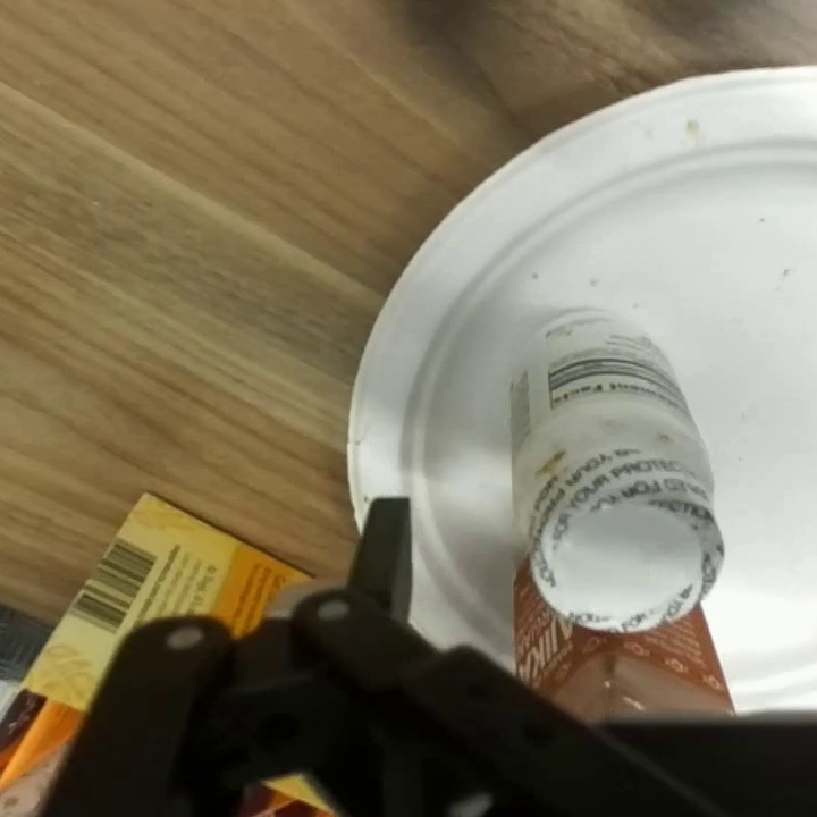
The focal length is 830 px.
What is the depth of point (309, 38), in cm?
20.2
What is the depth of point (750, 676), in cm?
28.9
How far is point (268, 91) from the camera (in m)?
0.208
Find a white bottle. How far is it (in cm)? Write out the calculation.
Pixel: (618, 535)
Edge pixels: (513, 485), (704, 455)
Apparent size = sqrt((704 - 513)^2 + (485 - 455)^2) = 193 px
Real size: about 4.2 cm
Distance from the camera = focal length * real size / apparent size = 830 * 4.2 / 193 = 18.1 cm
